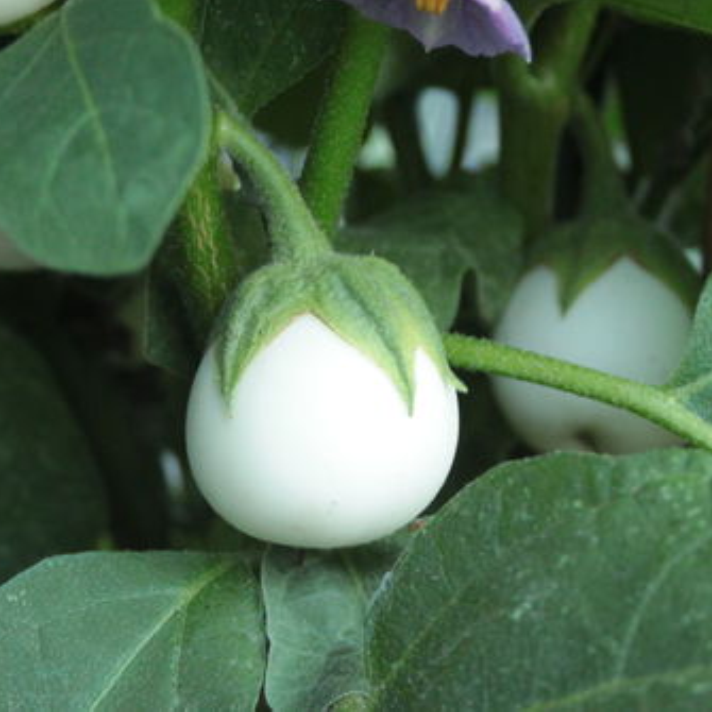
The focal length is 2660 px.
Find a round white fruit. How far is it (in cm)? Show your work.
Pixel: (319, 441)
Edges: (188, 436), (455, 445)
Size in pixels = √((455 - 188)² + (445 - 436)²) = 267 px
Actual size ≈ 4.9 cm
Depth = focal length · actual size / size in pixels = 2660 · 4.9 / 267 = 48.8 cm
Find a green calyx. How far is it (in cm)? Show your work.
Pixel: (341, 309)
Edges: (226, 309), (434, 324)
Size in pixels = √((434 - 226)² + (324 - 309)²) = 209 px
Actual size ≈ 3.8 cm
Depth = focal length · actual size / size in pixels = 2660 · 3.8 / 209 = 48.4 cm
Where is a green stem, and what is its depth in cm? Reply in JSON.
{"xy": [594, 390], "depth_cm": 52.5}
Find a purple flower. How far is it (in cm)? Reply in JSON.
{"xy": [432, 3], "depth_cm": 49.5}
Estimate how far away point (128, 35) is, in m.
0.45
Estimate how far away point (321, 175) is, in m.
0.53
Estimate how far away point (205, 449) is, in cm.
49.4
